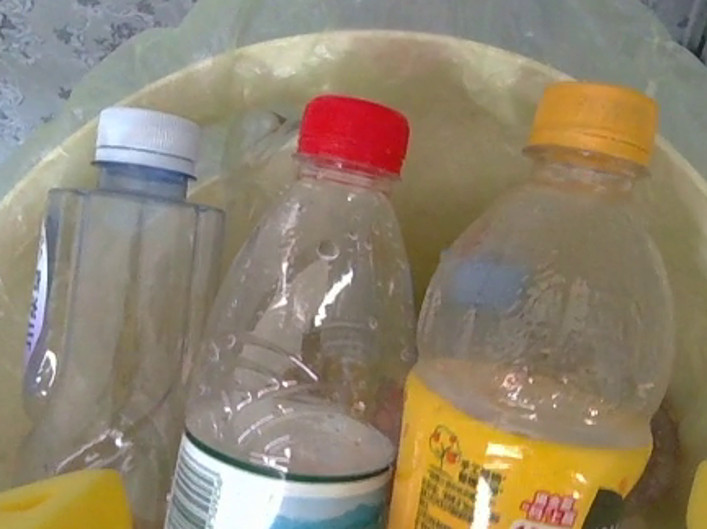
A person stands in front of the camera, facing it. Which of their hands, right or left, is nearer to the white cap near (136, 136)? Right
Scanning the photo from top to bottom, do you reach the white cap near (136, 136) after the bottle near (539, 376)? No
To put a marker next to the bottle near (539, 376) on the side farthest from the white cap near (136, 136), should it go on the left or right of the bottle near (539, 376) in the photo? Right
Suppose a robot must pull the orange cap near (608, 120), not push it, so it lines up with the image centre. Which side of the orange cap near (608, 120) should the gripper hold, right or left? Left
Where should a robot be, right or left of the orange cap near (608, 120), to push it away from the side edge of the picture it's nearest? Right
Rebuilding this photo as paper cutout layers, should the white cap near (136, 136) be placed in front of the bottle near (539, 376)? No
